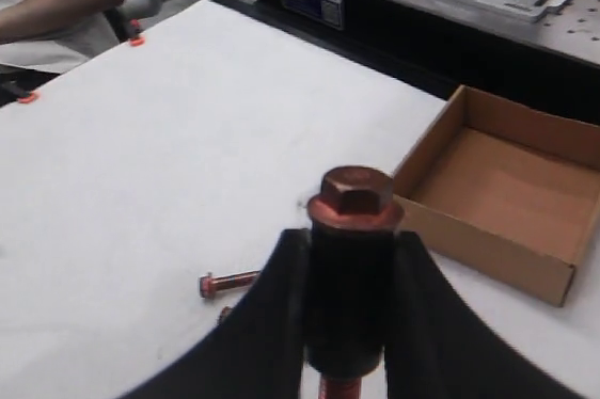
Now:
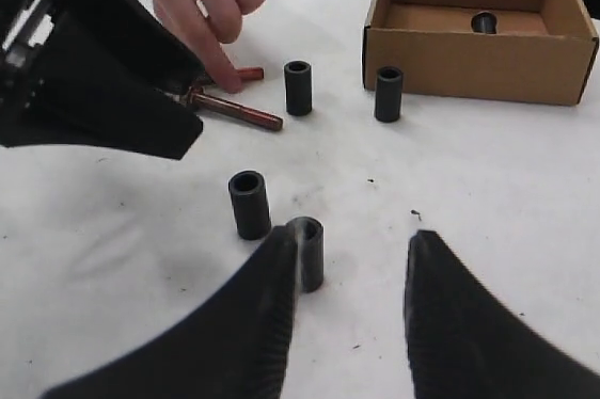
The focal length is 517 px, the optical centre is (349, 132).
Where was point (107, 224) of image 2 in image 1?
out of view
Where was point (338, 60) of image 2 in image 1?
hidden
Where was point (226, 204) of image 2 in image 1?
out of view
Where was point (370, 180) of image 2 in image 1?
out of view
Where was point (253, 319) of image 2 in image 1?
on the gripper
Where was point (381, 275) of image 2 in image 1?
out of view
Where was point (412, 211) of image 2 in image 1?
out of view
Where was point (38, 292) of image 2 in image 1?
out of view
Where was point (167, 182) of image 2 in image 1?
out of view
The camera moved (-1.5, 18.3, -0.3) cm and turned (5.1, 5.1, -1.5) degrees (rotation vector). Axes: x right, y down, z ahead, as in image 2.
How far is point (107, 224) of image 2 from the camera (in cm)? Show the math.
Match in image 1: out of view, so can't triangulate
Depth by eye: about 26.5 cm
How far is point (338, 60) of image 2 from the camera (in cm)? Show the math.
Match in image 1: hidden, so can't triangulate
Depth by eye: about 39.7 cm
